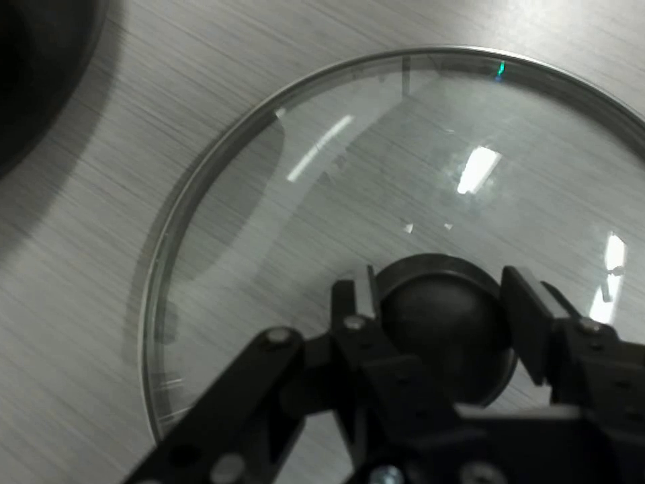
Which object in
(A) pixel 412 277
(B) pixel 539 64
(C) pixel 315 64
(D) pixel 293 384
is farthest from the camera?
(C) pixel 315 64

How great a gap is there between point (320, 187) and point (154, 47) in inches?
4.35

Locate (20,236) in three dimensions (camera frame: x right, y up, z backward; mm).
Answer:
(-147, 2, -249)

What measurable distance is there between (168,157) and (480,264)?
15.4 centimetres

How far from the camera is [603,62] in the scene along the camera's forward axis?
8.28 inches

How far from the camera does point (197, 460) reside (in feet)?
0.28

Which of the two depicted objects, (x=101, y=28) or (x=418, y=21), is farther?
(x=101, y=28)

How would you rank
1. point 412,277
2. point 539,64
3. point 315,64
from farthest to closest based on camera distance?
point 315,64 > point 539,64 > point 412,277

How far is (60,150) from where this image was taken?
25.1 cm

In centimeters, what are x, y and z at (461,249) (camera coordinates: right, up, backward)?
(6.1, -0.3, -21.3)

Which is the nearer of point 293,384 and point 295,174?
point 293,384

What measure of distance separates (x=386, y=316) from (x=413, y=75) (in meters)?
0.12

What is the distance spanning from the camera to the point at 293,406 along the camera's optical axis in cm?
11.6

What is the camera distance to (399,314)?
15.9 cm

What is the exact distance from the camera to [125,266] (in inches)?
9.38

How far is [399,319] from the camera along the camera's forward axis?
159 mm

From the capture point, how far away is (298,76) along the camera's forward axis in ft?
0.77

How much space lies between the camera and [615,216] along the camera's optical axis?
203 mm

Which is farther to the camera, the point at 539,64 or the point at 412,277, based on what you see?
the point at 539,64

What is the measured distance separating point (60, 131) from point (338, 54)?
0.14 metres

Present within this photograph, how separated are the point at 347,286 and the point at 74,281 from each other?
0.15 meters

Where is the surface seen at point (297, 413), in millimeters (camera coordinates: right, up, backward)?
(-6, -41, -117)

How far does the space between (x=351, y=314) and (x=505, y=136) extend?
5.11 inches
